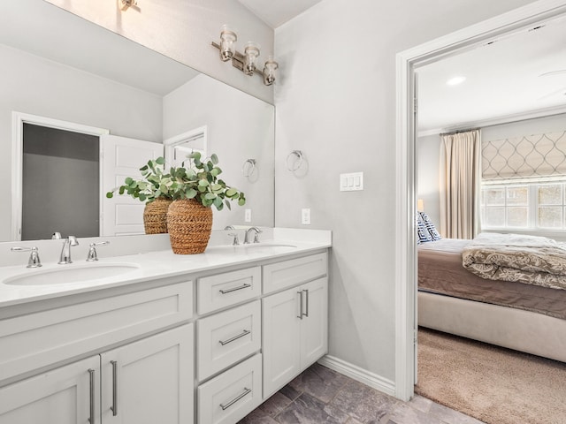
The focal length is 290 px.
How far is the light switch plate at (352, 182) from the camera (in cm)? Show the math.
Opposite edges: (339, 181), (363, 181)
Physical span ≈ 14.8 cm
Apparent span = 363 - 339 = 24 px
Depth = focal length * physical span / apparent span = 290 * 14.8 / 24 = 178.8 cm
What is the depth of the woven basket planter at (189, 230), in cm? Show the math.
Opposite edges: (189, 199), (189, 254)
Physical span ≈ 27.6 cm
Apparent span = 254 - 199 = 55 px
Depth = focal length * physical span / apparent span = 290 * 27.6 / 55 = 145.5 cm
